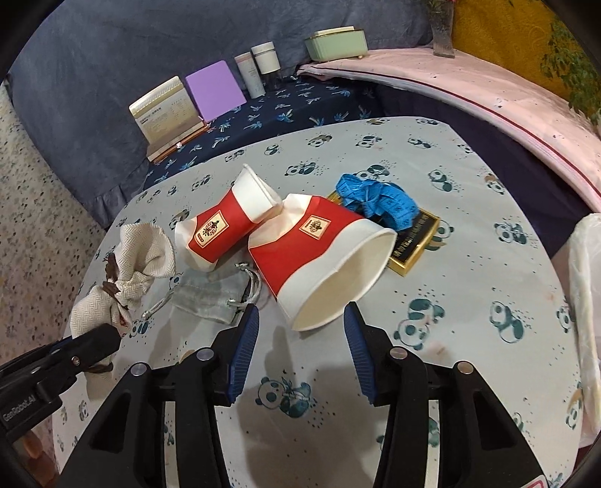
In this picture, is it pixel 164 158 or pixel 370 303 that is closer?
pixel 370 303

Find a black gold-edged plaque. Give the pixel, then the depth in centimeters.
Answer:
(413,240), 15.0 centimeters

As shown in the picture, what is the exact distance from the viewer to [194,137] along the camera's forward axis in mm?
591

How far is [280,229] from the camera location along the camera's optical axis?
0.551 feet

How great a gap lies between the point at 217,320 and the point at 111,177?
82.3 centimetres

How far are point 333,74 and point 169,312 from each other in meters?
0.700

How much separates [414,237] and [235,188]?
0.129 m

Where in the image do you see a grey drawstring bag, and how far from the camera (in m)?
(210,297), 0.171 m

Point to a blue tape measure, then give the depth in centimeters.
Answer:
(379, 203), 13.8 centimeters

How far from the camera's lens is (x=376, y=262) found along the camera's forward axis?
0.145 metres

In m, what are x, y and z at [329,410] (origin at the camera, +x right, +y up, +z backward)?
(0.016, -0.091, -0.111)

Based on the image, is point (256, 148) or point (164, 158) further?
point (164, 158)

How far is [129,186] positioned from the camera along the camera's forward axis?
2.172 feet

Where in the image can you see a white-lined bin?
(586, 300)

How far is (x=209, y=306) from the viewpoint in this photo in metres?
0.166

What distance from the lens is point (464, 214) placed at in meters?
0.161

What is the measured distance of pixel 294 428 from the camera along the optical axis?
0.109 meters

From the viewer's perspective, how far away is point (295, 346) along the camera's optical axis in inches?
5.53

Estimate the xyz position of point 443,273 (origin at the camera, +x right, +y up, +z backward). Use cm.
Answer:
(9.7, -1.4, -13.9)

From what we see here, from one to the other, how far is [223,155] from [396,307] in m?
0.362

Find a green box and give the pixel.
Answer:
[336, 43]

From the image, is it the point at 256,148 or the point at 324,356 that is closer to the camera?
the point at 324,356
